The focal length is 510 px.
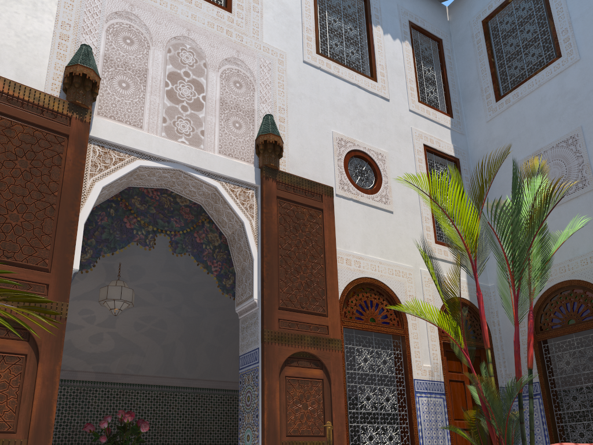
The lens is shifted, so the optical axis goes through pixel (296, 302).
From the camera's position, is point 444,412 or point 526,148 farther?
point 526,148

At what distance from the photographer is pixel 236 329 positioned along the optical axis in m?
5.62

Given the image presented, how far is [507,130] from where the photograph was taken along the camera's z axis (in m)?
4.54

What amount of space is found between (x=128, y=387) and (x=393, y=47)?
404cm

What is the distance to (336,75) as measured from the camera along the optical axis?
13.6ft

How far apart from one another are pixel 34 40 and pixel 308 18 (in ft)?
7.25

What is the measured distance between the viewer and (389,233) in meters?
3.96

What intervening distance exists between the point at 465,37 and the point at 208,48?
3.01 m

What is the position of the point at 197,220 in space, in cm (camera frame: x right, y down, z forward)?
(-66, -55, 337)

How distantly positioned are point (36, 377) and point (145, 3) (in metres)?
2.51

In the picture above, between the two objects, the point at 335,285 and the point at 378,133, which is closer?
the point at 335,285

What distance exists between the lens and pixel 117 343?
16.0ft

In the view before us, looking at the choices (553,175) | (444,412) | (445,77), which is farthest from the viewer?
(445,77)

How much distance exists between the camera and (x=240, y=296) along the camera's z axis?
10.8 feet

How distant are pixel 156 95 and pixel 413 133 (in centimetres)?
232

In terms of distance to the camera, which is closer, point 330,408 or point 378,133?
point 330,408

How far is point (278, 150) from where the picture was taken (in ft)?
11.2

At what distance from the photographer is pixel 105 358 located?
15.7 ft

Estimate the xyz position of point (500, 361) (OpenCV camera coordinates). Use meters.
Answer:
(1.70, 0.49, 4.24)

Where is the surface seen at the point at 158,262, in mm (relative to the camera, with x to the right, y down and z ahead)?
(-1452, -427, 5356)

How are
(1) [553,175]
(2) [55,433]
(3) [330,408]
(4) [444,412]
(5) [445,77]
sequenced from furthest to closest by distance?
(5) [445,77] → (2) [55,433] → (1) [553,175] → (4) [444,412] → (3) [330,408]

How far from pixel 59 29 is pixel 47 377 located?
202 centimetres

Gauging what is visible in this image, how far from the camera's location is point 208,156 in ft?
10.6
